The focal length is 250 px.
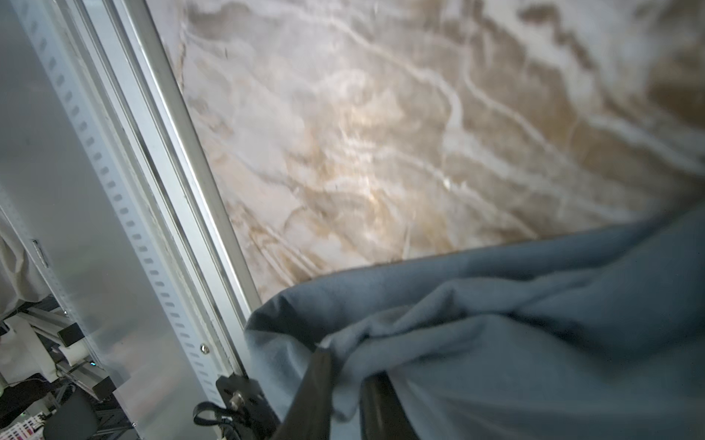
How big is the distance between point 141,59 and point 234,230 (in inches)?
4.12

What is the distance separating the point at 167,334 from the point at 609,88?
35.2 centimetres

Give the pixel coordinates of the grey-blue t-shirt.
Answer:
(535, 325)

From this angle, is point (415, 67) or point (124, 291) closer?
point (415, 67)

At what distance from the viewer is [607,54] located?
2.58 inches

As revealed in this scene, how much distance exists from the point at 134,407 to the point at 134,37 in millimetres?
567

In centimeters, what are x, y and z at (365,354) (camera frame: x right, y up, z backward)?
(0.4, -4.2, -8.4)

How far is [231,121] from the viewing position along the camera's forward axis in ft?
0.416

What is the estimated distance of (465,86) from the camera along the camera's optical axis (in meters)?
0.081

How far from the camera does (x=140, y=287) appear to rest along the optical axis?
0.807ft

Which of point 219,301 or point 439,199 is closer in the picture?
point 439,199

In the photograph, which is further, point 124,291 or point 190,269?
point 124,291

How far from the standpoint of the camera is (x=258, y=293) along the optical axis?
16.7 centimetres

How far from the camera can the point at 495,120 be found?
3.16 inches

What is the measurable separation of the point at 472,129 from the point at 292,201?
0.085 meters

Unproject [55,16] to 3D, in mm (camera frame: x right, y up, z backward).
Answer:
(-194, 124, -156)

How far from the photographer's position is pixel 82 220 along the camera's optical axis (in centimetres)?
25.6

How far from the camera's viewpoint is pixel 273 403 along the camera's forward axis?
0.118 meters
